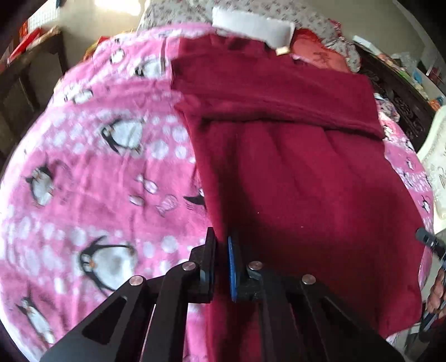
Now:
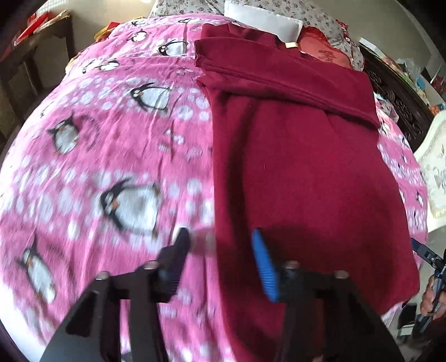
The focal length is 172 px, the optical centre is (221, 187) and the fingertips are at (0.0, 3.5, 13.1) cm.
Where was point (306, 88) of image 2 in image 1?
[300, 103]
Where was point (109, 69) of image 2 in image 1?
[83, 102]
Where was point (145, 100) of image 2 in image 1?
[116, 138]
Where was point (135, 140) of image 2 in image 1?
[106, 190]
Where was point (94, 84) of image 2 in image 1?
[67, 121]
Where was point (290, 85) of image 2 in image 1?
[281, 102]
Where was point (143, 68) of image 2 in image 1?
[116, 97]
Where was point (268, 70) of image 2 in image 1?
[255, 85]
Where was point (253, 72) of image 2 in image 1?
[237, 90]
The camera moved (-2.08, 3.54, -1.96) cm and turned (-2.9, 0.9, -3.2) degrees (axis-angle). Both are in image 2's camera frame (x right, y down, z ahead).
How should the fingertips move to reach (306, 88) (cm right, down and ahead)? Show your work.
Same point in image 1: (300, 103)
Lens distortion: too large to triangulate
Estimated depth: about 20.9 cm
Right of the camera: about 13.1 cm
Down from the camera: about -15.3 cm
From the fingertips = (right, down, depth) - fingertips = (13.1, -15.3, 20.9) - (0.0, 3.5, 13.1) = (13.1, -18.8, 7.8) cm
Would closing now pinch that exact spot? no
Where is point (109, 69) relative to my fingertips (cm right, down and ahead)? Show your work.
Same point in image 1: (83, 102)
Lens distortion: too large to triangulate
Estimated depth: about 15.8 cm
Right of the camera: about -15.7 cm
Down from the camera: about -16.5 cm
From the fingertips = (right, down, depth) - fingertips = (-15.7, -16.5, 15.8) - (0.0, 3.5, 13.1) = (-15.7, -20.0, 2.7) cm
Would closing now pinch that exact spot? no
